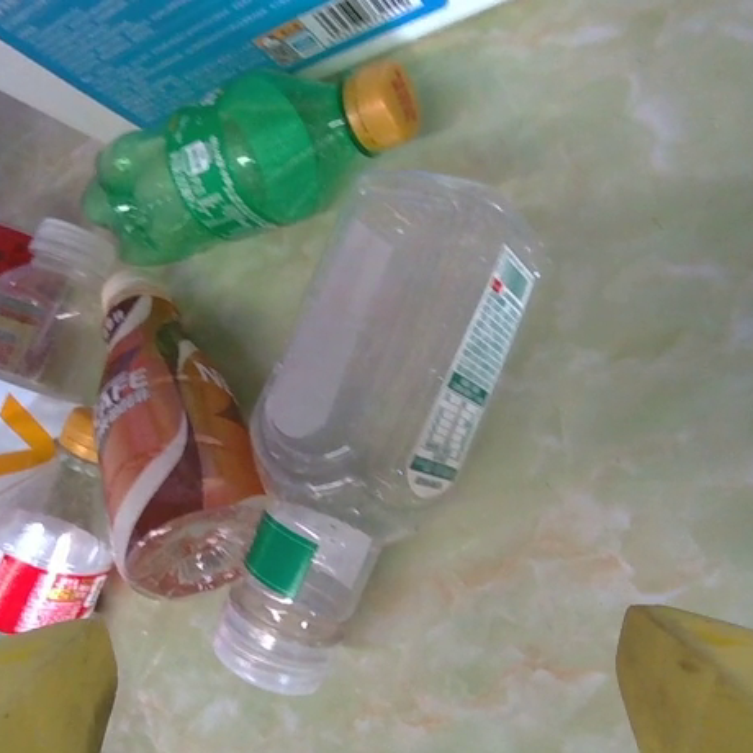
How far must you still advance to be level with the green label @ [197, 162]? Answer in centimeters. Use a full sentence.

Only counting the approach direction, the green label @ [197, 162] is forward of the fingertip plane by 19.6 centimeters.

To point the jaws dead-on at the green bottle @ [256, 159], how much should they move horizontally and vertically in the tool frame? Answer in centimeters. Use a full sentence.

To line the gripper up with the green bottle @ [256, 159] in its own frame, it should move 3.9 centimeters to the left and 5.2 centimeters up.

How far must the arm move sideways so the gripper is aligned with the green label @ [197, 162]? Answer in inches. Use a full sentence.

The lateral move that lines the hand up with the green label @ [197, 162] is 2.5 inches to the left.

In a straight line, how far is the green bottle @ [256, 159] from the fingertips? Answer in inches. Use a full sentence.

From the fingertips, the distance to the green bottle @ [256, 159] comes to 7.9 inches.

